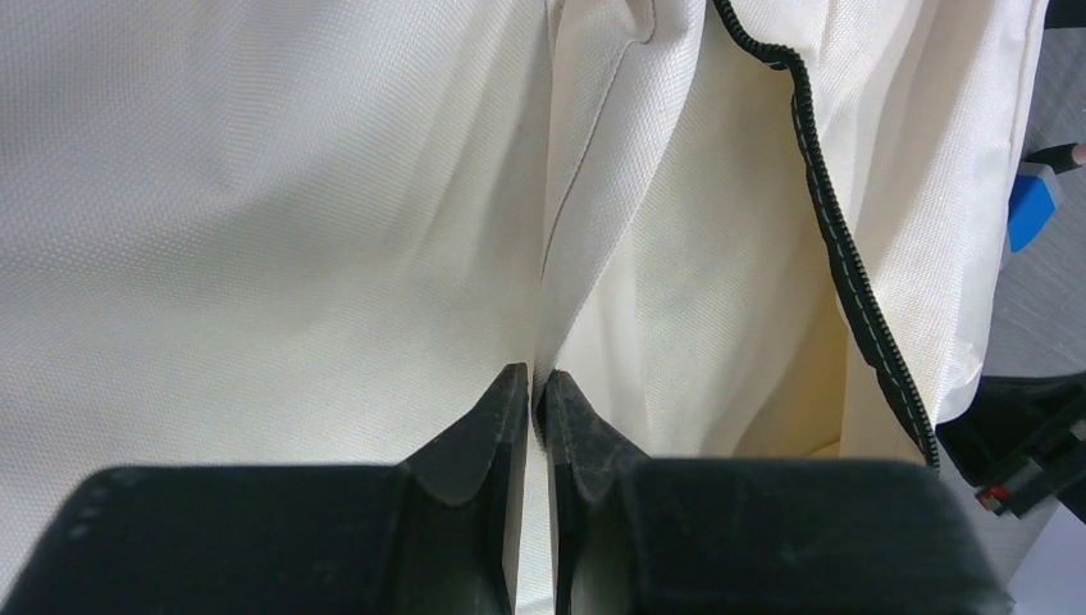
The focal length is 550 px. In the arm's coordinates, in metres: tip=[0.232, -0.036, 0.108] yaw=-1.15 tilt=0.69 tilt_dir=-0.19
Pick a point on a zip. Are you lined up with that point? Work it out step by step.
Zip: at (779, 57)
Where the gripper would land if lowered straight down: (486, 334)
Error right in the picture ≈ 0.076 m
Error up in the picture ≈ 0.083 m
Picture right, in the arm's axes = (cos(yaw), sin(yaw)) = (cos(-1.15), sin(-1.15)) = (0.408, -0.913)
Picture up, in the arm's axes = (-sin(yaw), cos(yaw)) = (0.913, 0.408)
Move = error right · picture right + error up · picture up = 0.076 · (0.408, -0.913) + 0.083 · (0.913, 0.408) = (0.107, -0.036) m
Target = tip + move = (0.232, -0.036) + (0.107, -0.036) = (0.339, -0.072) m
Length of the move = √(0.107² + (-0.036)²) = 0.113 m
Lined up (within 0.02 m)? 0.113 ≥ 0.02, so no
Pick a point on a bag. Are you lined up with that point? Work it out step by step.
Bag: at (352, 201)
Where the gripper would land if lowered straight down: (486, 334)
Error right in the picture ≈ -0.037 m
Error up in the picture ≈ 0.045 m
Picture right, in the arm's axes = (cos(yaw), sin(yaw)) = (cos(-1.15), sin(-1.15)) = (0.408, -0.913)
Picture up, in the arm's axes = (-sin(yaw), cos(yaw)) = (0.913, 0.408)
Move = error right · picture right + error up · picture up = -0.037 · (0.408, -0.913) + 0.045 · (0.913, 0.408) = (0.026, 0.052) m
Target = tip + move = (0.232, -0.036) + (0.026, 0.052) = (0.258, 0.016) m
Length of the move = √(0.026² + 0.052²) = 0.058 m
Lined up (within 0.02 m)? 0.058 ≥ 0.02, so no
